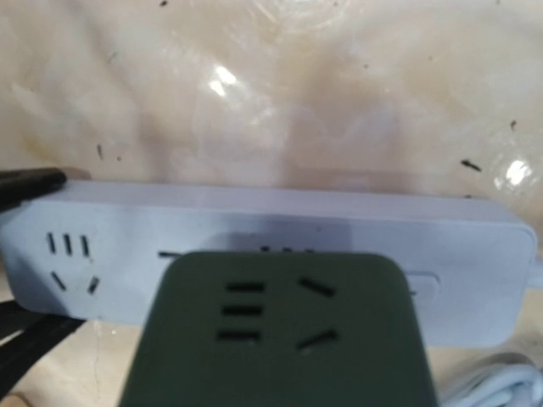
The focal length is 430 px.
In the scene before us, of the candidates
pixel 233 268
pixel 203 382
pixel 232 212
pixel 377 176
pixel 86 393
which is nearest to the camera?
pixel 203 382

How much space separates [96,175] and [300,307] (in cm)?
10.3

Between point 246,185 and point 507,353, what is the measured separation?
0.413ft

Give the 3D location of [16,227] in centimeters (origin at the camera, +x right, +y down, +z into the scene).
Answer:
(-8.3, 0.8, 13.1)

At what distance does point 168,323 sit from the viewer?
7.9 cm

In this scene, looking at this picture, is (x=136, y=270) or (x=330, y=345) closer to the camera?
(x=330, y=345)

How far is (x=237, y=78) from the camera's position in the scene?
0.14 m

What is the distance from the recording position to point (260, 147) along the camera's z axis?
0.470ft

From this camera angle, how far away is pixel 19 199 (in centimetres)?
12.2

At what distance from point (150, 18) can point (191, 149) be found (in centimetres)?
4.6

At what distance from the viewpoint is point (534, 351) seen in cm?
15.7

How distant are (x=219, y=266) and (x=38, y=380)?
160 mm

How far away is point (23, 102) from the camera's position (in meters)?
0.15

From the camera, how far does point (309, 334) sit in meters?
0.08

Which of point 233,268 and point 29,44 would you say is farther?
point 29,44

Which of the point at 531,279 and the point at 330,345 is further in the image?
the point at 531,279

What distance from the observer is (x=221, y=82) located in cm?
13.8

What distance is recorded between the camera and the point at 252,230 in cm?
12.2

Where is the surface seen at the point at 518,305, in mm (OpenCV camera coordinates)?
(78, 31, 120)

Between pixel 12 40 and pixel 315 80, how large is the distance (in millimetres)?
111

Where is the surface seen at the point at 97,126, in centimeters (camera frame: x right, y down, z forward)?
(-6.1, -2.7, 14.7)

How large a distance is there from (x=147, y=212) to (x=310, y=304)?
62 mm

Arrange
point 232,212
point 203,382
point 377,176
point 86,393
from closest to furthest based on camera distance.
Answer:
point 203,382 → point 232,212 → point 377,176 → point 86,393
